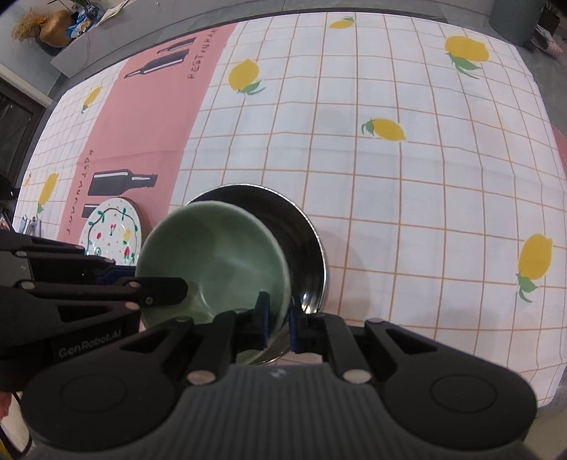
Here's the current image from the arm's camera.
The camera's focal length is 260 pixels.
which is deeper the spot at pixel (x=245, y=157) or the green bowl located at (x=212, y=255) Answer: spot at pixel (x=245, y=157)
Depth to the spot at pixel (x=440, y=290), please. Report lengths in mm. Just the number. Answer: 221
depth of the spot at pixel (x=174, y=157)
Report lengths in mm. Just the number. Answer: 333
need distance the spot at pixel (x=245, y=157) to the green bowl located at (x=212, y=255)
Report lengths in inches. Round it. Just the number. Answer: 7
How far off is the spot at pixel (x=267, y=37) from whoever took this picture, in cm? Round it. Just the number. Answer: 35
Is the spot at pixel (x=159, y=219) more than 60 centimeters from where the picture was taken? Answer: No.
